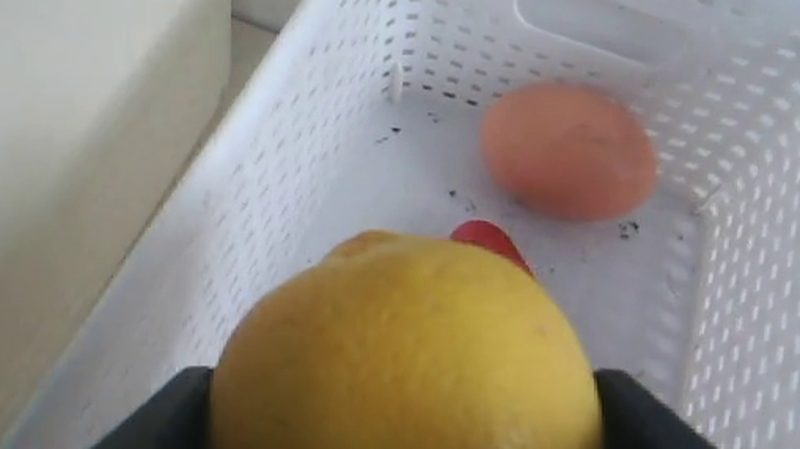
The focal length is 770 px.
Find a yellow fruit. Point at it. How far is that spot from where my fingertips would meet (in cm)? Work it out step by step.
Where the fingertips would meet: pixel (396, 415), depth ≈ 12.0 cm
Yellow fruit: pixel (407, 421), depth ≈ 8.4 cm
Ahead = object depth - fingertip depth = 8.4 - 12.0 = -3.6 cm
Right of the fingertips ≈ 0.1 cm
Down from the fingertips ≈ -0.9 cm
Straight-line distance = √(ahead² + right² + down²) = √((-3.6)² + 0.1² + (-0.9)²) = 3.7 cm
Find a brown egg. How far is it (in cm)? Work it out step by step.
Position in the image: (568, 149)
Edges: (483, 151), (653, 151)
Size in the image = 653 - 483 = 170 px
Real size ≈ 5.4 cm
Depth = focal length × real size / size in the image = 770 × 5.4 / 170 = 24.5 cm
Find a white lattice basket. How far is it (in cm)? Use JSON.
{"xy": [739, 294], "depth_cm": 22.6}
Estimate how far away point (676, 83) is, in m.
0.24
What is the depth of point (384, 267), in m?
0.10
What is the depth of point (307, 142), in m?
0.22
